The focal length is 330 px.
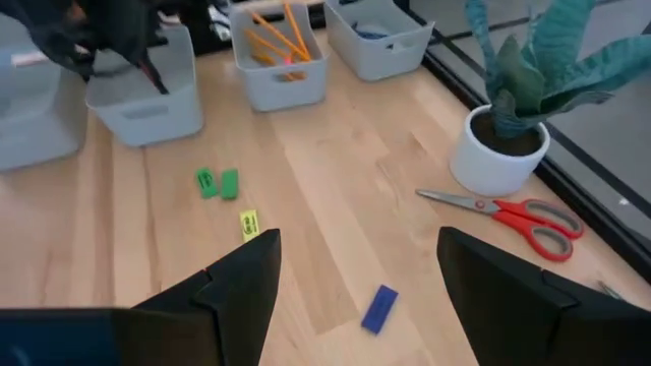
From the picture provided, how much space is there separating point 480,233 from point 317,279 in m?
0.20

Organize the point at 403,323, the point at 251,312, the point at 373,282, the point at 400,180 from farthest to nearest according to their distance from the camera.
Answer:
the point at 400,180 → the point at 373,282 → the point at 403,323 → the point at 251,312

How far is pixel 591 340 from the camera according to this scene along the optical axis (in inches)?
2.01

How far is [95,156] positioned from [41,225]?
0.387ft

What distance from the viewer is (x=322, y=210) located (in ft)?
1.35

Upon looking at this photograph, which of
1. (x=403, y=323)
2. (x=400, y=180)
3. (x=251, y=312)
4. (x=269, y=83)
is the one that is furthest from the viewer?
(x=269, y=83)

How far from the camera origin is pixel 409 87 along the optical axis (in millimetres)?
559

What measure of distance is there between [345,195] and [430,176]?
120 mm

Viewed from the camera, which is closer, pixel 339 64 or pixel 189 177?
pixel 189 177

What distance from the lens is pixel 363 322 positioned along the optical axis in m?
0.33

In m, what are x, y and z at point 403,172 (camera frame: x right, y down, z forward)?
(0.104, -0.017, 0.446)

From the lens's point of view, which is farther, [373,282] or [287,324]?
[373,282]

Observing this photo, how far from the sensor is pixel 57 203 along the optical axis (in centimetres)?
42.5

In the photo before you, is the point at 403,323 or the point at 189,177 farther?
the point at 189,177

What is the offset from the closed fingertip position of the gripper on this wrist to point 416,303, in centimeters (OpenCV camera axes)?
(8.2, 10.4, 23.0)

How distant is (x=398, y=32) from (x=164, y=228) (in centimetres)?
54.0

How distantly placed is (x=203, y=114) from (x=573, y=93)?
0.48 meters

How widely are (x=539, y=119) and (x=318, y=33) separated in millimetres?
485

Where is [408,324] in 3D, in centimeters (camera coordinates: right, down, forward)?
(8.1, 13.9, 32.6)

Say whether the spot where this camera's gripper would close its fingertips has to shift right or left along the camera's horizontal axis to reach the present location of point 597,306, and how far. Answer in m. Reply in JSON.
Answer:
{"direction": "right", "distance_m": 0.038}

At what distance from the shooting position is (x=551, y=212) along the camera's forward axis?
40.1 centimetres

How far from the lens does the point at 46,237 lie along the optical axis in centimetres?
39.5

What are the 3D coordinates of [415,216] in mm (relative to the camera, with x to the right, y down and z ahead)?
(109, 38, 404)

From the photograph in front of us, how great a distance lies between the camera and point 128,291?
1.156ft

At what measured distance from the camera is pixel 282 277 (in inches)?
14.14

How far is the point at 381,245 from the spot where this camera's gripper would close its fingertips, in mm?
281

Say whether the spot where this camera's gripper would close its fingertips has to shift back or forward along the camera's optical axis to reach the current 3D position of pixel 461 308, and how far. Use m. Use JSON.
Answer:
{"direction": "back", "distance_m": 0.018}
